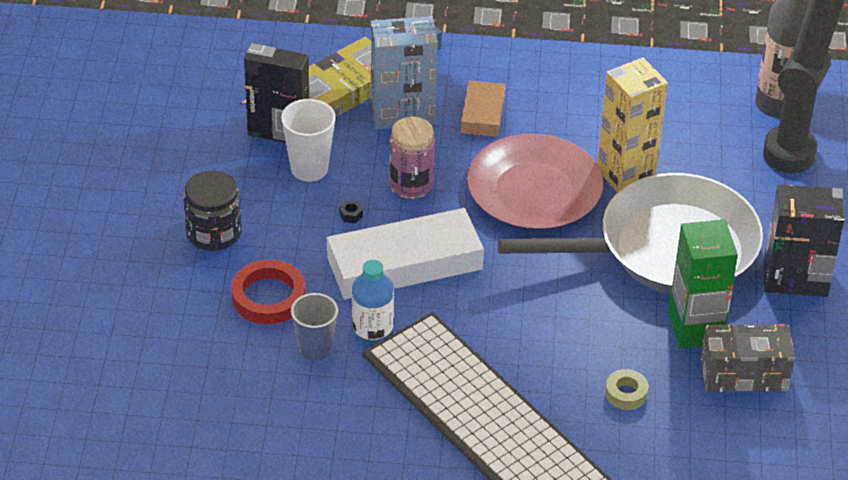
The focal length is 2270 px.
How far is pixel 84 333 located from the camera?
3.300 m

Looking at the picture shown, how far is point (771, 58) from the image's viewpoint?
11.751 feet

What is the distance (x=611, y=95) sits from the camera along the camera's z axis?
3.430m

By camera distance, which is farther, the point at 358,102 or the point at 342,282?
the point at 358,102

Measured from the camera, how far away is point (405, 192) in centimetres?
349.4

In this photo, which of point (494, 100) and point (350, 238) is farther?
point (494, 100)

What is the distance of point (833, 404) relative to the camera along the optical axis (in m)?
3.233

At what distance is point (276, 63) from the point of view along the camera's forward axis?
11.412 feet

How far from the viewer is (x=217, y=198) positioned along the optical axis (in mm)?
3362

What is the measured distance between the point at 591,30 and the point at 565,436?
2.238m

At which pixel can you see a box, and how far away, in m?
(747, 357), 3.196 m

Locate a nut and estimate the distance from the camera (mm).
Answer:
[351,207], 3482 mm

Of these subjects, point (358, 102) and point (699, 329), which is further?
point (358, 102)

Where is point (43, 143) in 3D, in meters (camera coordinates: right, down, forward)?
(-0.601, -0.152, 3.580)

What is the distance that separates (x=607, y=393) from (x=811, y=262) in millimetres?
375

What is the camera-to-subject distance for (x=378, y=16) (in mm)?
5281

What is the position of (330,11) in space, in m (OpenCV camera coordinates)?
(-0.218, -0.533, 5.290)

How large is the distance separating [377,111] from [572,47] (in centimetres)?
38.5

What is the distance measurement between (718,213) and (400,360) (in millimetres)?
581
